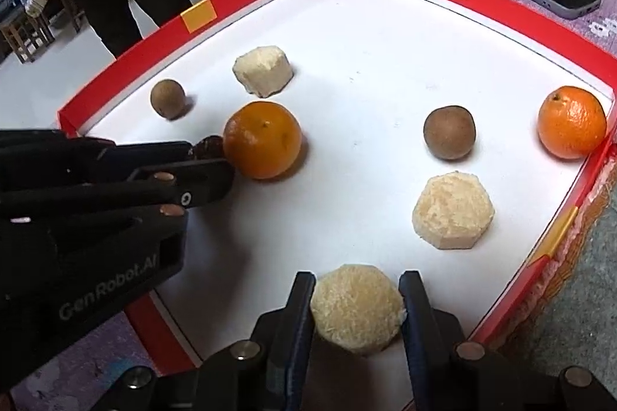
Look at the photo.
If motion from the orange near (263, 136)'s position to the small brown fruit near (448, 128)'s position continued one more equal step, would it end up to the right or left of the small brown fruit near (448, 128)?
right
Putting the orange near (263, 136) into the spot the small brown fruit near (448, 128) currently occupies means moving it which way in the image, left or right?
right
